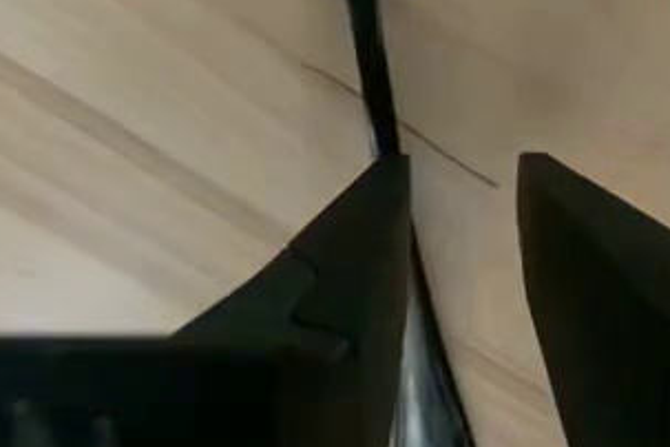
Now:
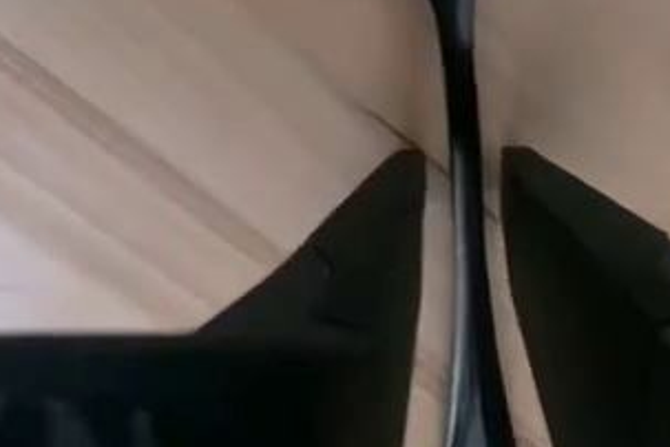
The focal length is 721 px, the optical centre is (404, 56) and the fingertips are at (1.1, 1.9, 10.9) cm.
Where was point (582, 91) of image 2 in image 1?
[518, 23]
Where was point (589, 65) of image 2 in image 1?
out of view
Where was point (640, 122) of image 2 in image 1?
[581, 49]
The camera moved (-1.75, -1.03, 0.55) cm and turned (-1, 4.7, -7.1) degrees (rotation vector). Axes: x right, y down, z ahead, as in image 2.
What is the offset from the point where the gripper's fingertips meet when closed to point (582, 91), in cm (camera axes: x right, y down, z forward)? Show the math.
In image 1: (518, 23)
Lens distortion: small
Corrected for the turn = (518, 23) rotated by (1, -4.7, 7.1) degrees = (462, 21)
Disparity in x = 462 - 582 = -120 px
Pixels from centre = 462 - 404 = 58 px
Depth = (focal length · move right - pixels from centre · move ahead) / disparity = (721 · (-1.75) - 58 · 0.55) / (-120) = (-1261.75 - 31.9) / (-120) = -1293.65 / (-120) = 10.8 cm
Right of the camera = (x - centre x) · depth / focal length = (582 - 404) · 10.8 / 721 = 2.7 cm
Down from the camera = (y - centre y) · depth / focal length = (91 - 56) · 10.8 / 721 = 0.5 cm
Offset = (right, down, depth) - fingertips = (2.7, 0.5, 10.8) - (1.1, 1.9, 10.9) = (1.6, -1.4, -0.1) cm
Between the fingers? maybe
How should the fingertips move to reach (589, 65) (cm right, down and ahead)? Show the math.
In image 1: out of view, so can't triangulate
Depth ≈ 10.8 cm
Right of the camera = (x - centre x) · depth / focal length = (589 - 404) · 10.8 / 721 = 2.8 cm
Down from the camera = (y - centre y) · depth / focal length = (65 - 56) · 10.8 / 721 = 0.1 cm
Offset = (right, down, depth) - fingertips = (2.8, 0.1, 10.8) - (1.1, 1.9, 10.9) = (1.7, -1.8, -0.1) cm
Between the fingers? maybe
